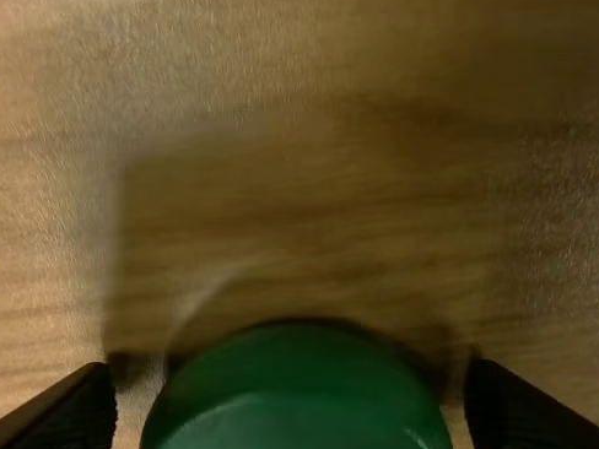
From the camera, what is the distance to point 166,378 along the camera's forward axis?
0.312 feet

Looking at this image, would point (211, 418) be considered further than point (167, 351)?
No

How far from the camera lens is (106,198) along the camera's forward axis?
0.262 ft

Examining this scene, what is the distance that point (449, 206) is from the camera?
80mm

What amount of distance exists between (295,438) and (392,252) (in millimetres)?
34

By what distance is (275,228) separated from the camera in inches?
3.22

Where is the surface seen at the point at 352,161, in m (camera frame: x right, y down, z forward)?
(0.008, -0.010, 0.077)

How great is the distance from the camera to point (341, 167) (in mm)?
77

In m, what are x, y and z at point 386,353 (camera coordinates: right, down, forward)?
(0.015, 0.022, 0.083)

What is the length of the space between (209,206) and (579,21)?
62 mm

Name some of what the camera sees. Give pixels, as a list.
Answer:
- dark green ring (295,425)

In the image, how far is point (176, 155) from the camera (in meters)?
0.077

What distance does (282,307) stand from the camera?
3.46 inches

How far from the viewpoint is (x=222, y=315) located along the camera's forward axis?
89 millimetres

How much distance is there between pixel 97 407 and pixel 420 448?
0.163 ft

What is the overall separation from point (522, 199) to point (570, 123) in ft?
0.044

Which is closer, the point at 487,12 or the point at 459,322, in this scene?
the point at 487,12
